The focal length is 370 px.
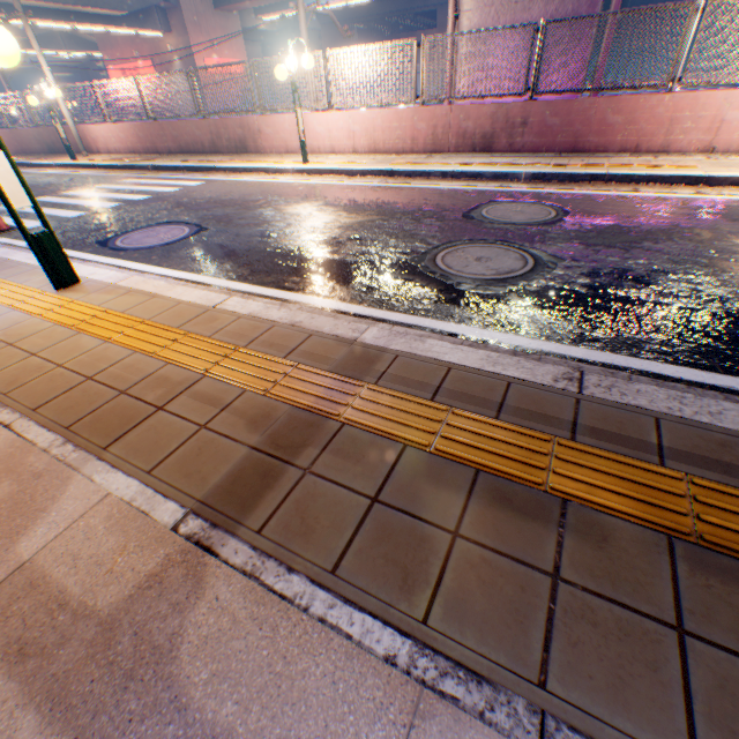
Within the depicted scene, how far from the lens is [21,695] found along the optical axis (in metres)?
1.09

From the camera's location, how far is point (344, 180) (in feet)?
27.8

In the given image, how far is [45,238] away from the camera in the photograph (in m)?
3.38

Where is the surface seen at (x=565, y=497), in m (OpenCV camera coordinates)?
(0.79, 0.52, 1.49)

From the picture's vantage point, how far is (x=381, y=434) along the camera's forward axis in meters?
1.83

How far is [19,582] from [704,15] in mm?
10813

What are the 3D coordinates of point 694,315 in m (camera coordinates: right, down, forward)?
(2.58, -0.43, 2.94)

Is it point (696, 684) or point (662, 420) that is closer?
point (696, 684)

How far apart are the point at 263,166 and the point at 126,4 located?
30295 millimetres

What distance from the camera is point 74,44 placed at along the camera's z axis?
1420 inches

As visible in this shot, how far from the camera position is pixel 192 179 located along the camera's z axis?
10031mm

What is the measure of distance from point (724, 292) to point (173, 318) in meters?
4.68

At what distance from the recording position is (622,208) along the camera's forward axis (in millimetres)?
5422

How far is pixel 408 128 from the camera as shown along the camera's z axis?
9.29 m

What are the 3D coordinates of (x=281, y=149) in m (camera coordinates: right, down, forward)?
(-2.69, -6.69, 11.24)

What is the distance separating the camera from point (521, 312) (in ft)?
10.3

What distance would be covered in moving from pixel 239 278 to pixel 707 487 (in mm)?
4135

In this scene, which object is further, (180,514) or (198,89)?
(198,89)

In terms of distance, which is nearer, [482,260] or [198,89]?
[482,260]

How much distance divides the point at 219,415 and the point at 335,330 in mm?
1014

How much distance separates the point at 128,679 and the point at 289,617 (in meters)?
0.48

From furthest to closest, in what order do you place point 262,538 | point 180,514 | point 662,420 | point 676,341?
point 676,341
point 662,420
point 180,514
point 262,538

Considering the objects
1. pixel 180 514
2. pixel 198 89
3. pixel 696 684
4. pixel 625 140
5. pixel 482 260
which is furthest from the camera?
pixel 198 89
